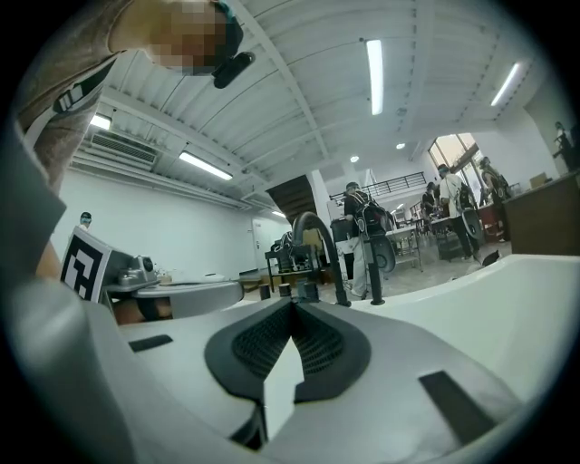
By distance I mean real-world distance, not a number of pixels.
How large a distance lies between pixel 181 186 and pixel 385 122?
178.09 inches

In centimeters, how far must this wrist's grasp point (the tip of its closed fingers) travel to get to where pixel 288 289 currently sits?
40.2

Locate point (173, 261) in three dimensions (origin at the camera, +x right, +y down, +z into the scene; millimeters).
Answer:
(-2588, 708, 2432)

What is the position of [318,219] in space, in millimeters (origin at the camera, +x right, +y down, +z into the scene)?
(81, -28, 397)

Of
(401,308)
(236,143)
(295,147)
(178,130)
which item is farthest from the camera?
(295,147)

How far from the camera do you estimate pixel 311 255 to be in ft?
8.04

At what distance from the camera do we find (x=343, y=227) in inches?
113.19

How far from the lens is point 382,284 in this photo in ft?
6.07

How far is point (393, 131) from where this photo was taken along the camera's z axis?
7.331ft

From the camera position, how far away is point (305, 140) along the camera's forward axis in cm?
248.0

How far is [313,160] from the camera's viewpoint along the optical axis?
3.07 m

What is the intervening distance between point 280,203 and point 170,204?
3.09 meters

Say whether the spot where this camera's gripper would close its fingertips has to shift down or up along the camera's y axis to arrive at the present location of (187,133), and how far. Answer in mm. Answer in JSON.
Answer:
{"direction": "up", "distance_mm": 1550}

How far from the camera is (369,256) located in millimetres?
361

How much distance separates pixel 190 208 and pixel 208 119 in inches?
90.21

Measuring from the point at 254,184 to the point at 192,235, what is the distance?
85.32 inches

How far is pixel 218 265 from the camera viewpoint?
3.48 meters

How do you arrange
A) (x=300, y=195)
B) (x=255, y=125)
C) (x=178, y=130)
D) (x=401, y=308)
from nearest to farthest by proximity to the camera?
1. (x=401, y=308)
2. (x=178, y=130)
3. (x=255, y=125)
4. (x=300, y=195)

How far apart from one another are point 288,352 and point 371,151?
375.2cm

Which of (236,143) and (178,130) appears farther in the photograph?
(236,143)

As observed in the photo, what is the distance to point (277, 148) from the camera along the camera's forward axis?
91.13 inches

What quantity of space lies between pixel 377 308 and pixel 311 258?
2.12 m

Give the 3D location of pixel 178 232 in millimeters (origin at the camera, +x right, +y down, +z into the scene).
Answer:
(-2624, 71, 2655)

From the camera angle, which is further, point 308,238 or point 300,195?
point 300,195

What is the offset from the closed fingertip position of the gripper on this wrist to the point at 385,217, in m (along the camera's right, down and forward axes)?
(1.182, -0.195, 1.395)

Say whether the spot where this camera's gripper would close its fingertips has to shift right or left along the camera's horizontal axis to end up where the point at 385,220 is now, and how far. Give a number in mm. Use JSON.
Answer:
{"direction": "right", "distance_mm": 1176}

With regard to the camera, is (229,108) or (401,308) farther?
(229,108)
